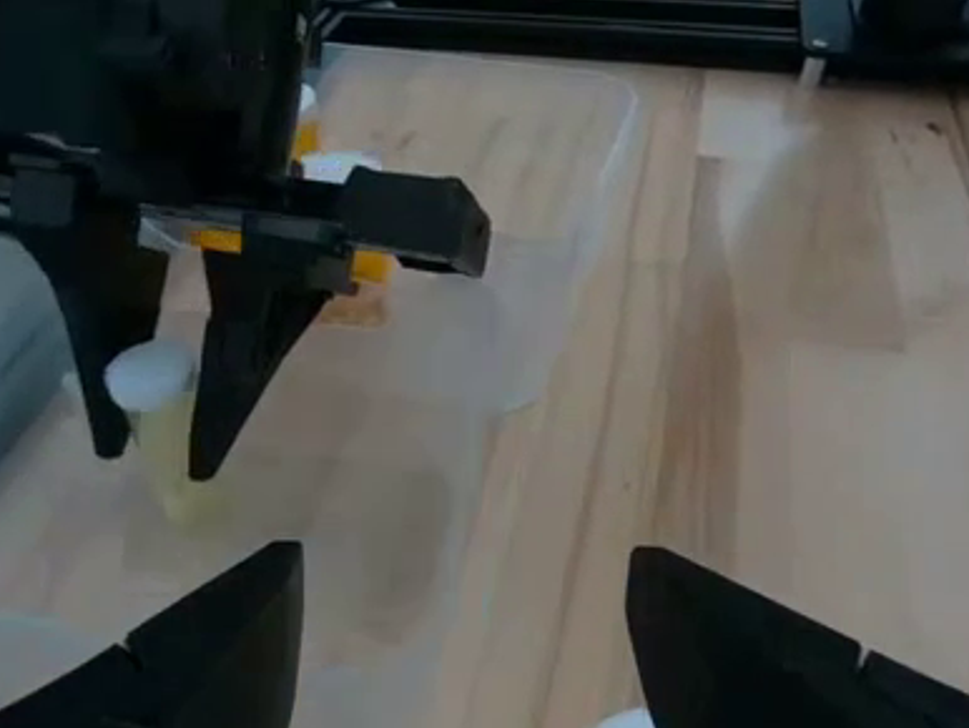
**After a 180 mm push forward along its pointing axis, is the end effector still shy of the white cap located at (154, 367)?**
No.

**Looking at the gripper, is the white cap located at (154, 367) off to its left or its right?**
Left.

